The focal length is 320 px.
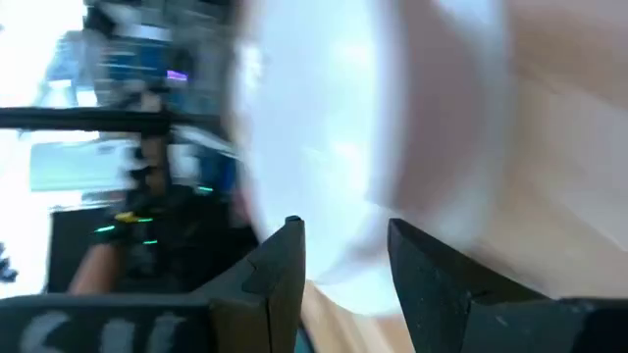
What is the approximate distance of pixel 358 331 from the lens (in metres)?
0.301

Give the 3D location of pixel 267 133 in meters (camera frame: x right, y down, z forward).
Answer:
(-0.042, -0.037, 0.261)

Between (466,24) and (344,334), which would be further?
(344,334)

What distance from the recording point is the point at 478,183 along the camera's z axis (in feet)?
0.595

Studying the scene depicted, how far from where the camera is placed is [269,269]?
0.226 ft

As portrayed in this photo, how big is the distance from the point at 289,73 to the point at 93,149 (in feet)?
14.176

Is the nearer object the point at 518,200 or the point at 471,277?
the point at 471,277

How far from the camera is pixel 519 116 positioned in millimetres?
160

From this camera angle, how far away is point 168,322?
0.111ft

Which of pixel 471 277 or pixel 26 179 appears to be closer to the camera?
pixel 471 277

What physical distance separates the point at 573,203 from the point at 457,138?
0.225 feet

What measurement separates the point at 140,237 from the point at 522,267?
862 mm

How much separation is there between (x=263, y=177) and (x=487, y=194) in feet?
0.523

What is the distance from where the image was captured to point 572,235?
14.0 cm

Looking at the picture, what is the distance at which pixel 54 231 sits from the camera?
233.2 cm

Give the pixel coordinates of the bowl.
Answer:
[373,127]

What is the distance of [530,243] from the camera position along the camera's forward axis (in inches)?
6.19

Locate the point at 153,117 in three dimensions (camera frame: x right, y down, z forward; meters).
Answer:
(-0.375, -0.140, 0.719)
